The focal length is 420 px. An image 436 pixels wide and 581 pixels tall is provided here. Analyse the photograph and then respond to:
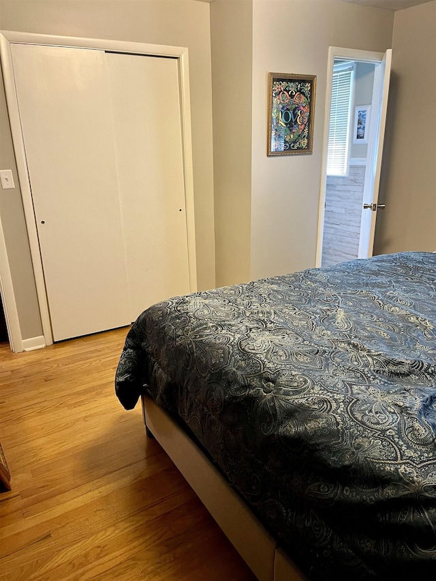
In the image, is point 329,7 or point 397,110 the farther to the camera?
point 397,110

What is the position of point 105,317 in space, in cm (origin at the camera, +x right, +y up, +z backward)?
(-90, -21, -335)

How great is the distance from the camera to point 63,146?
113 inches

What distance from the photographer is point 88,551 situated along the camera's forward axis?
1.54 meters

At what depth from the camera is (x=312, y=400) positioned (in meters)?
1.10

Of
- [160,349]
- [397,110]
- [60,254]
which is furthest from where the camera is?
[397,110]

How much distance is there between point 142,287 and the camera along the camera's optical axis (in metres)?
3.47

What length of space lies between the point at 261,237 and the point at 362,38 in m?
1.79

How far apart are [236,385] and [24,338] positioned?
232 centimetres

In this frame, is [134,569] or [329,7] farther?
[329,7]

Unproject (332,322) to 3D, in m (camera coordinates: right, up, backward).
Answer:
(0.43, -0.12, -1.57)

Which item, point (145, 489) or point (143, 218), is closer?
point (145, 489)

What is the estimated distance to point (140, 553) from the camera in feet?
5.03

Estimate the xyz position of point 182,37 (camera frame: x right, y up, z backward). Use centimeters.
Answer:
(-27, 188, -311)

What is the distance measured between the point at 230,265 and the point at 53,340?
1524 mm

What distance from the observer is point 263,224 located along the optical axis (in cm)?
326

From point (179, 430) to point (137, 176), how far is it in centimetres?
215

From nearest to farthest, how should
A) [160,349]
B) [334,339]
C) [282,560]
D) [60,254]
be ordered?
1. [282,560]
2. [334,339]
3. [160,349]
4. [60,254]

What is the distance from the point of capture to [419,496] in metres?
0.84

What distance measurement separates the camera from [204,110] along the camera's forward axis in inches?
132

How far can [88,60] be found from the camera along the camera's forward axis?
2807 mm

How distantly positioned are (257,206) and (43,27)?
1800 millimetres

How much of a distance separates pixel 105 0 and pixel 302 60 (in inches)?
55.5
